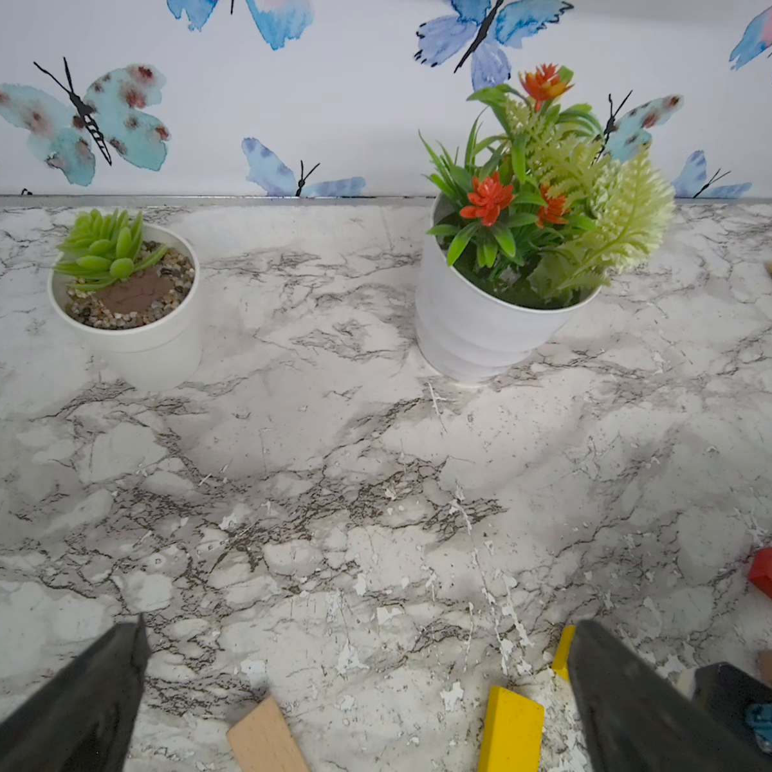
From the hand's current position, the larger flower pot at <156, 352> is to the left.
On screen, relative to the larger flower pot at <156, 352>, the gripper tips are lower.
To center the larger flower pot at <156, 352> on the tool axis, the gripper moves 13.3 cm left and 2.3 cm down.
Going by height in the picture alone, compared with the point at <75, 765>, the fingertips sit higher.
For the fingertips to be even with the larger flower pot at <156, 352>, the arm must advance 21.7 cm.
